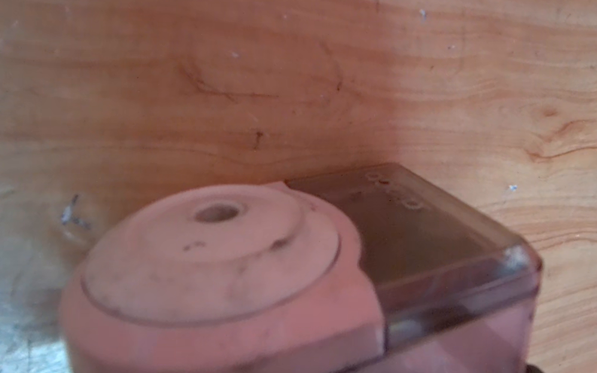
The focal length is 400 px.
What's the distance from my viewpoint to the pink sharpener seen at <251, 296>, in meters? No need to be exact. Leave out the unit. 0.06
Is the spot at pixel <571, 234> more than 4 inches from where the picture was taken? Yes.
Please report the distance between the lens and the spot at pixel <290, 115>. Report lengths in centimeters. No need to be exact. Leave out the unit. 11
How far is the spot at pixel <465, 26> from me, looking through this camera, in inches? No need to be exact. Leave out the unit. 5
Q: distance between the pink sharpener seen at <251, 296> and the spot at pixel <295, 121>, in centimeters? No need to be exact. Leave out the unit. 5
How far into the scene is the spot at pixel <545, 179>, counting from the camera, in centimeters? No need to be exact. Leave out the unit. 15
